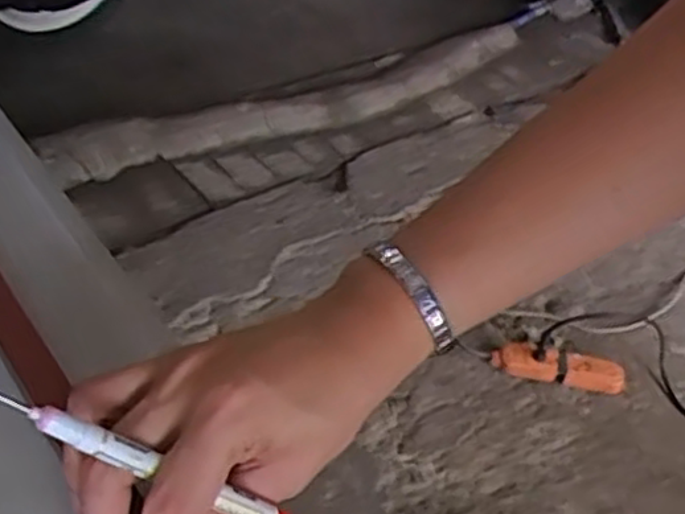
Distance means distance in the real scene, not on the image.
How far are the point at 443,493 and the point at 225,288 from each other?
536 mm

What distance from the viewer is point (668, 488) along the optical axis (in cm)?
134.6

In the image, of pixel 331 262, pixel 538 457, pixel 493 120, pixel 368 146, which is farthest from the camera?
pixel 493 120

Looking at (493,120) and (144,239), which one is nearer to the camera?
(144,239)

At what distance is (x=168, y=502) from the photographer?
306mm

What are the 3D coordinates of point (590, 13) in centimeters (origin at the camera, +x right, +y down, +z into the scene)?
(76.1, -74.8, 270.9)

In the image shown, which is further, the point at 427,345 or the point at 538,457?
the point at 538,457

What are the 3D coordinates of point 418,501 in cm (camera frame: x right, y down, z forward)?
(11.0, 35.4, 126.4)

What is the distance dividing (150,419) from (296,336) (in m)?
0.068

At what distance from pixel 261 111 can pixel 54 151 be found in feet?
1.528

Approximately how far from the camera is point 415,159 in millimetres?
2015

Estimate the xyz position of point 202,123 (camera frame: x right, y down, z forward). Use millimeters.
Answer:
(-311, -298, 1937)

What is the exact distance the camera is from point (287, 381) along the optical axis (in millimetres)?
339

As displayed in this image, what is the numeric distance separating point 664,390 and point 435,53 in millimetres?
1217

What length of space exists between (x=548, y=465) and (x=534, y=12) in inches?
67.44

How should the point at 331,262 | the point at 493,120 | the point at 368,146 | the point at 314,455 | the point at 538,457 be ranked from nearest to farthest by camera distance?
the point at 314,455, the point at 538,457, the point at 331,262, the point at 368,146, the point at 493,120

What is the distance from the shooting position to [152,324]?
147.4 cm

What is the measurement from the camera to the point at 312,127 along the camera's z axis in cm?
199.6

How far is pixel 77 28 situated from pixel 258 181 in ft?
2.211

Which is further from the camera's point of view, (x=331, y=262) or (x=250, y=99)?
(x=250, y=99)

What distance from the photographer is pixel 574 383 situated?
57.82 inches

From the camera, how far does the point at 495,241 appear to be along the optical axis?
0.370 m

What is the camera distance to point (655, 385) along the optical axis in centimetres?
150.2
